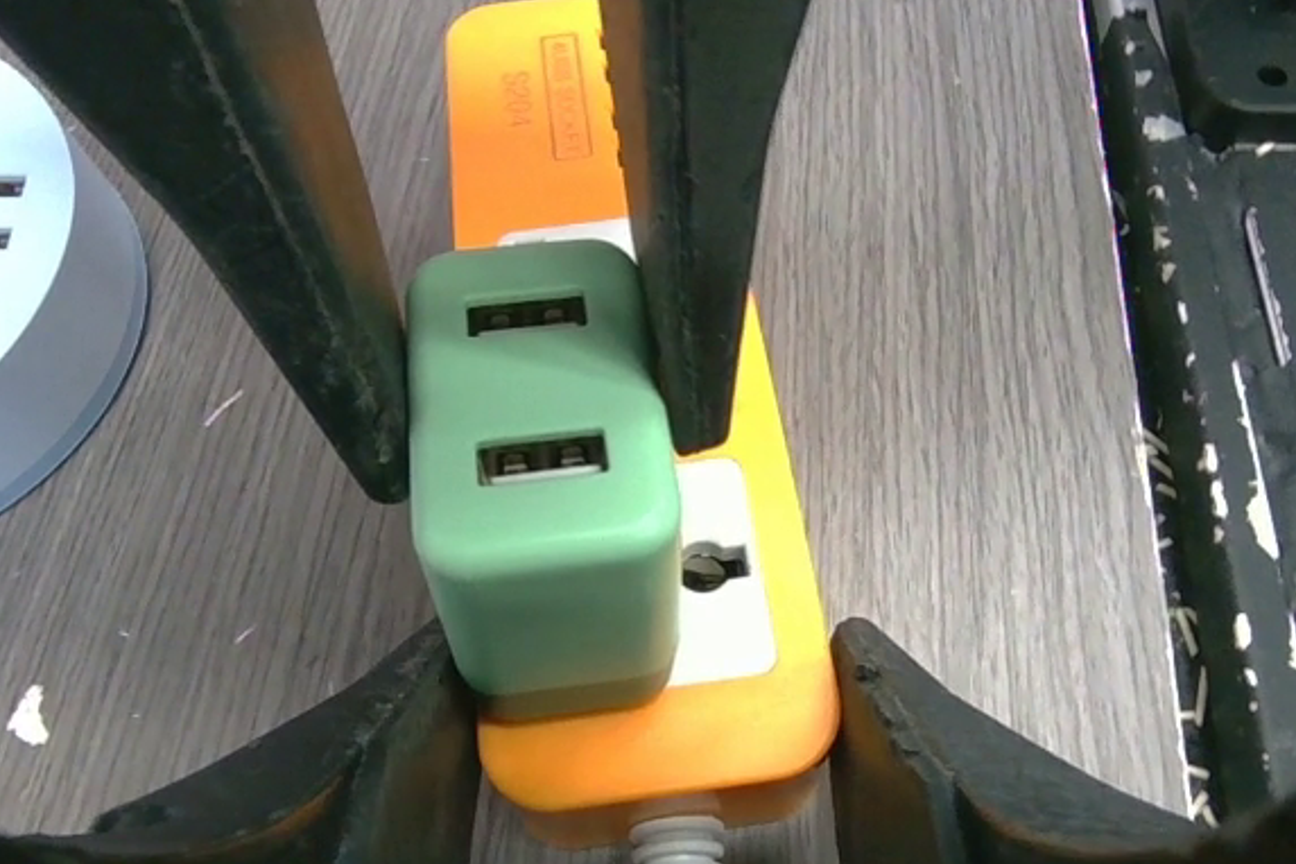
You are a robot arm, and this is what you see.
Is the width of the green plastic USB plug above 4 cm? True or false?
false
Say the depth of the green plastic USB plug.
Depth: 9.0 cm.
i need the depth for the small orange power strip
12.0 cm from the camera.
what length is the green plastic USB plug
5.3 cm or so.
